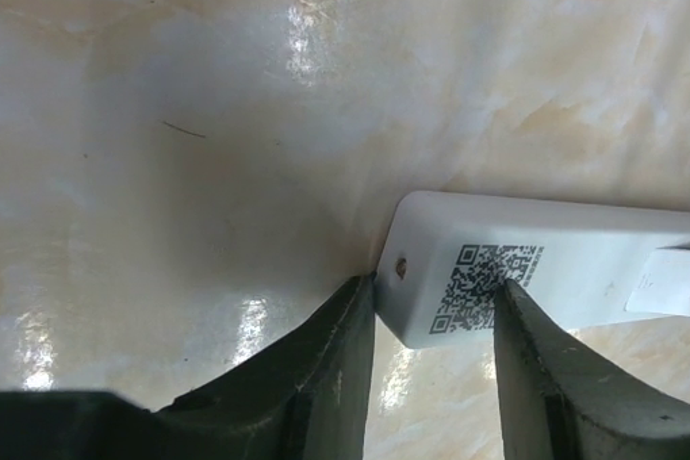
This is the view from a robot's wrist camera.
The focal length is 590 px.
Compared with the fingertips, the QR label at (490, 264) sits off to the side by 15 millimetres right.
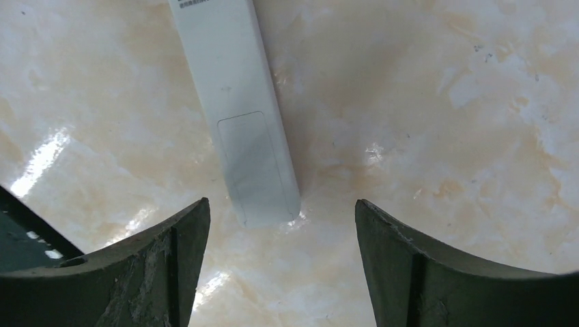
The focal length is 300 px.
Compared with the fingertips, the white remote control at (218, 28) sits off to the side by 29 millimetres left.
